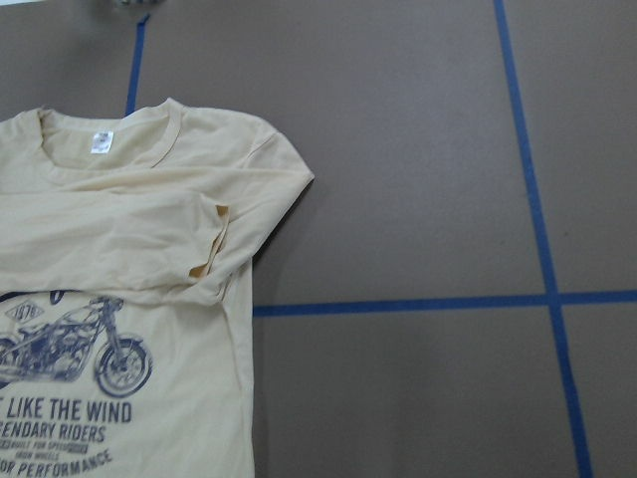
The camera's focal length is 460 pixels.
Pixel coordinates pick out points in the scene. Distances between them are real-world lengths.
The direct distance between the spot at (318, 113) and the spot at (587, 113) works out to 257 millimeters.
The depth of the spot at (529, 313) is 380 millimeters.
The actual distance between the spot at (619, 394) and the spot at (231, 215) is close to 356 millimeters.
Relative to the camera, the spot at (209, 265) sits at a depth of 410 millimeters.
In this image, the depth of the spot at (231, 215) is roughly 440 millimeters.
The depth of the spot at (133, 431) is 385 millimeters.
